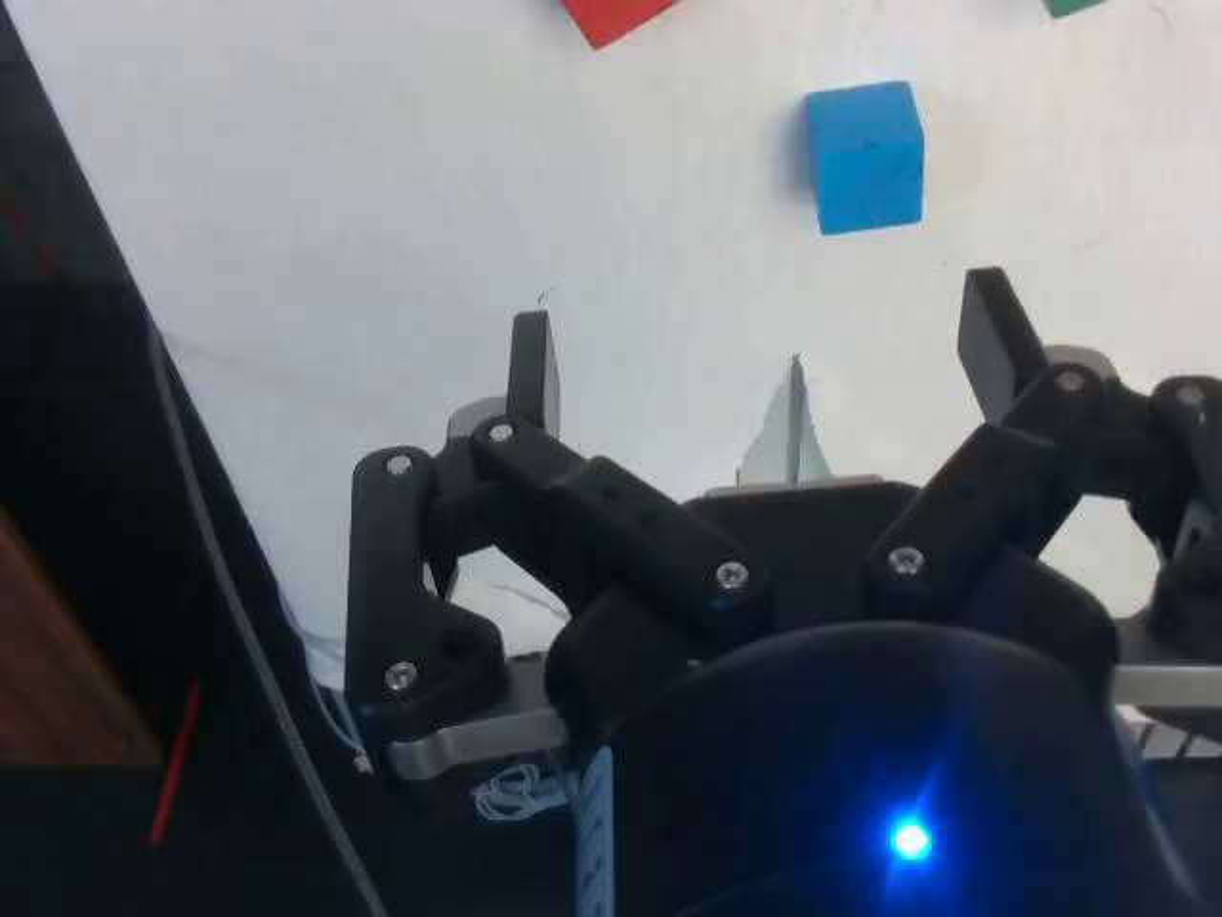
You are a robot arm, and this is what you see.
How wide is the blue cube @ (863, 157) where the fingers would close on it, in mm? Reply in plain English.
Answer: For the blue cube @ (863, 157), the width is 51 millimetres.
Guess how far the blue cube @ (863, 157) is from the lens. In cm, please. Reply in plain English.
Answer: From where the picture was taken, the blue cube @ (863, 157) is about 54.2 centimetres away.
